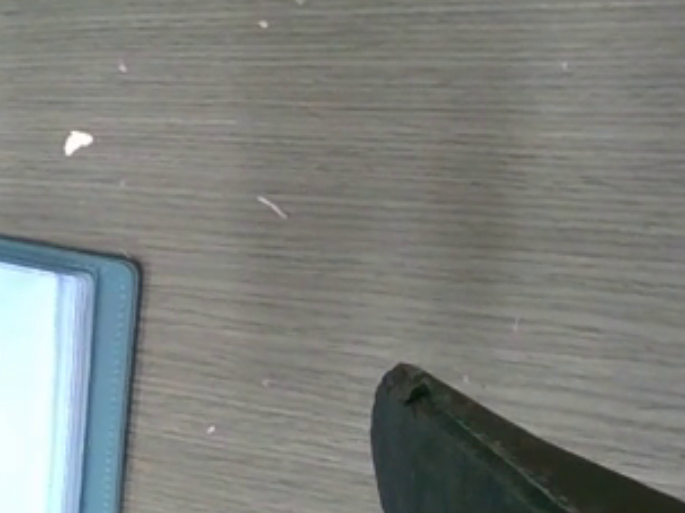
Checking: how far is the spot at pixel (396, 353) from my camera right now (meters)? Close to 0.276 meters.
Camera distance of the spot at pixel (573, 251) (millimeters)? 263 millimeters from the camera.
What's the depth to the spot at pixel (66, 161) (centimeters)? 29.2 centimeters.
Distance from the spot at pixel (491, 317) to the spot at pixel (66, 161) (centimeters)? Somewhere around 13.2 centimeters.
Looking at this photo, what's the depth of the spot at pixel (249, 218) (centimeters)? About 28.1 centimeters.
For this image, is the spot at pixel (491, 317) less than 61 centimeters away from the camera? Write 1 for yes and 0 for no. 1
